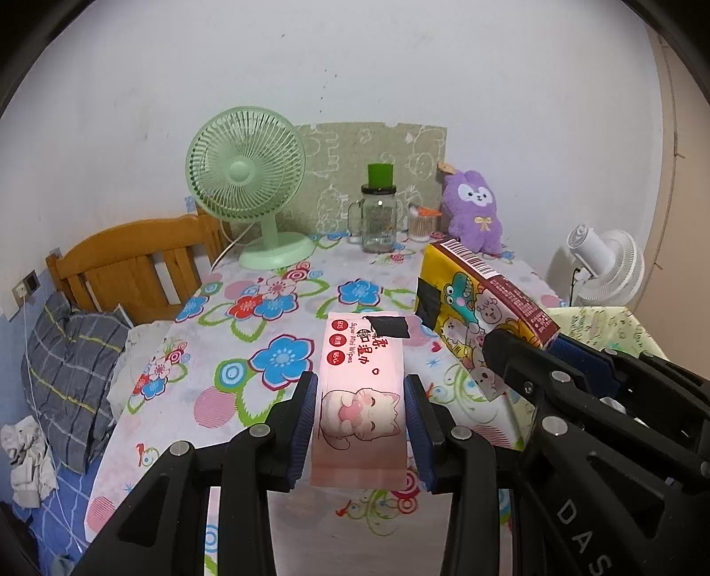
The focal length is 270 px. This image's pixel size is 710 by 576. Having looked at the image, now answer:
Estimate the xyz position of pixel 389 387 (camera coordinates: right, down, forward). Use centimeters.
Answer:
(1.4, 3.4, 11.6)

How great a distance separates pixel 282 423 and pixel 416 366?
25.0 centimetres

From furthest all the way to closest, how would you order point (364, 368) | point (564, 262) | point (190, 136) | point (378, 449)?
point (564, 262) > point (190, 136) > point (364, 368) > point (378, 449)

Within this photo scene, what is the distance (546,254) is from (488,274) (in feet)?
2.82

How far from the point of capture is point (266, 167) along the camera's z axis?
38.1 centimetres

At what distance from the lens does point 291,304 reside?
424 millimetres

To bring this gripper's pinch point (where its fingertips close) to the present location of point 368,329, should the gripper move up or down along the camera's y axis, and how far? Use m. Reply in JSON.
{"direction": "up", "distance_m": 0.025}

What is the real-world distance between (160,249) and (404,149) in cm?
70.9

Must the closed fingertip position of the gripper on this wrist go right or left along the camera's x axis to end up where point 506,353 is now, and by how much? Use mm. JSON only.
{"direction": "right", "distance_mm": 60}

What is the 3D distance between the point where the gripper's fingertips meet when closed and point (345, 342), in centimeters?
2.0

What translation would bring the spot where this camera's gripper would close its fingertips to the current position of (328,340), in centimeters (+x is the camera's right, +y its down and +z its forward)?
(-1.4, -2.0, 0.4)

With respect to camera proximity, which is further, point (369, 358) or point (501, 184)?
point (501, 184)

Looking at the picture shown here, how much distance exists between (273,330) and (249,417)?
0.14m

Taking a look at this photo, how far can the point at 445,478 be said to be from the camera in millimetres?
62

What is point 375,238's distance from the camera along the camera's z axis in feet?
1.79

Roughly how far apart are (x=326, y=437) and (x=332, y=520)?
139 mm

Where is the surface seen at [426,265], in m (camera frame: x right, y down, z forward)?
(0.035, -0.023, 0.135)

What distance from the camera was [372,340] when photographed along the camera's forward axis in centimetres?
13.4

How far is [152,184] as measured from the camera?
0.54m

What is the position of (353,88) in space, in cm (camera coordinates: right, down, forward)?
(-1.1, -50.4, 47.1)

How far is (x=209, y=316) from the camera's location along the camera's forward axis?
0.40 metres

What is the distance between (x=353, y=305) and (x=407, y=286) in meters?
0.10

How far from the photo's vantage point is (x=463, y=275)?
0.378ft

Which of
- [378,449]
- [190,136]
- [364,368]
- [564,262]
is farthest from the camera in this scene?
[564,262]

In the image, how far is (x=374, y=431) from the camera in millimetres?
104

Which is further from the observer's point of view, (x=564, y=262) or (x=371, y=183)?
(x=564, y=262)
